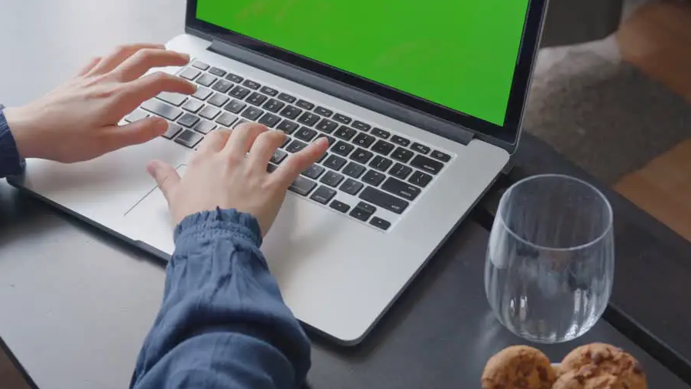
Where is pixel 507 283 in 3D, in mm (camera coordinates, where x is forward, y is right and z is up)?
(667, 117, -64)

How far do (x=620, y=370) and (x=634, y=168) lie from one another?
1.33 m

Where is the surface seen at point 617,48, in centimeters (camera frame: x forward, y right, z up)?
(215, 63, 34)

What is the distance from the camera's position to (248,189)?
75 cm

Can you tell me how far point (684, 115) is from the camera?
76.7 inches

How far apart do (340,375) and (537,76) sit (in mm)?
1530

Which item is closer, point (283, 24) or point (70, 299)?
point (70, 299)

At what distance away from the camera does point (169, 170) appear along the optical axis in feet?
2.60

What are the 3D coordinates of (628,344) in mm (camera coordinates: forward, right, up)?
(681, 208, -111)

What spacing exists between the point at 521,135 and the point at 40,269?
17.2 inches

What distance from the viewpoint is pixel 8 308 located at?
0.72m

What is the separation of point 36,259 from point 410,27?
1.26ft

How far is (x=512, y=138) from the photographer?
799 mm

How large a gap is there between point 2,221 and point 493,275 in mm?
426

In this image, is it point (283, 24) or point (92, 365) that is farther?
point (283, 24)

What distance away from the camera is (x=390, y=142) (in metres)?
0.82

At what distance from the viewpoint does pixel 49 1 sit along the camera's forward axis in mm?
1073

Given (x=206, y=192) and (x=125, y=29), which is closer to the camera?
(x=206, y=192)

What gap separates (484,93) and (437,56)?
0.18 feet

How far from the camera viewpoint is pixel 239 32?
936 mm

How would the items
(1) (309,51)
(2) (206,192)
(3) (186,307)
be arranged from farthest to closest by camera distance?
1. (1) (309,51)
2. (2) (206,192)
3. (3) (186,307)

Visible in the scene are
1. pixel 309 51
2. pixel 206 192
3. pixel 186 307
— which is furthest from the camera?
pixel 309 51

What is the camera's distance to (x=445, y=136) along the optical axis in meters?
0.83
